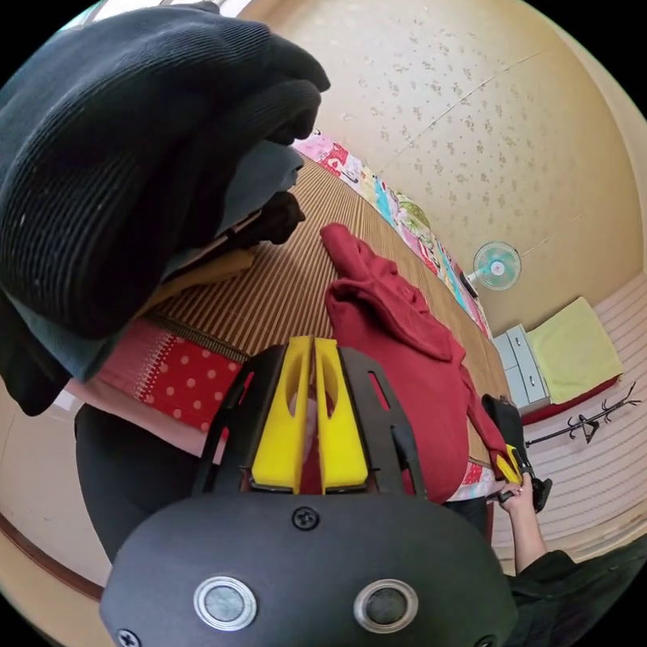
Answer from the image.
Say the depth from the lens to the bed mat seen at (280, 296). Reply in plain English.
About 40.3 cm from the camera.
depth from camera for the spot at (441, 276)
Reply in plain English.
Close to 143.6 cm.
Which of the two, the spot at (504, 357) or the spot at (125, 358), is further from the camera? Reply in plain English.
The spot at (504, 357), I'd say.
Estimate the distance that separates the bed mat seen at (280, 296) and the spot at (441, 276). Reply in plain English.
About 139.6 cm.
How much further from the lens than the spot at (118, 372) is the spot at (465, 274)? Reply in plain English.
Roughly 207.8 cm.
